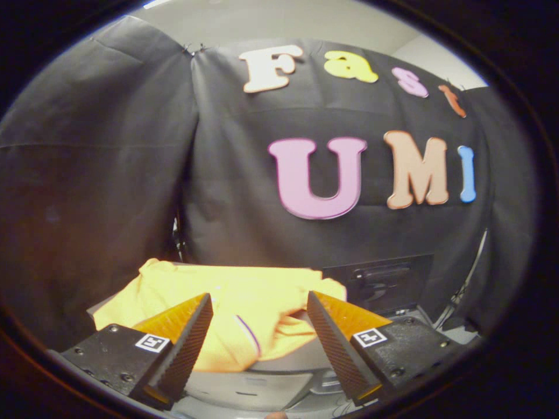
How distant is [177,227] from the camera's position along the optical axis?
69.6 cm

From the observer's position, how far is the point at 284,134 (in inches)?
25.23

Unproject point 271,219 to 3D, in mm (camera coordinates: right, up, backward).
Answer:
(-31, -43, -697)

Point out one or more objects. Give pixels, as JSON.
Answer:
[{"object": "dark box", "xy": [379, 282]}, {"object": "washer", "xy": [257, 389]}]

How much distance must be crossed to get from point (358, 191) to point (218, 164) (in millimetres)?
528

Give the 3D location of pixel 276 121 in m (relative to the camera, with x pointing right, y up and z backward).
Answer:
(-0.003, 0.371, -0.636)

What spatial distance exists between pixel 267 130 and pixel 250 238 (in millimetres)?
472

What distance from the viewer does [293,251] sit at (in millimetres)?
710

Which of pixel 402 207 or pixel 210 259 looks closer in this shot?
pixel 402 207

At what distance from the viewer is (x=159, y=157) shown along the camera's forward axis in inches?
19.73

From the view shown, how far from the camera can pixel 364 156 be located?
0.618 m

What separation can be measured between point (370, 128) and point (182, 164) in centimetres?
71.5

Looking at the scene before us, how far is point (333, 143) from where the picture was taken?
61.7 cm

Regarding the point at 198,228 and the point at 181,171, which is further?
the point at 198,228

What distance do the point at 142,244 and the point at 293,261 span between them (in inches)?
21.36

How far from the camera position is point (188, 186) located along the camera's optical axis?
68.9cm

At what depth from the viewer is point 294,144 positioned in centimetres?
63.8
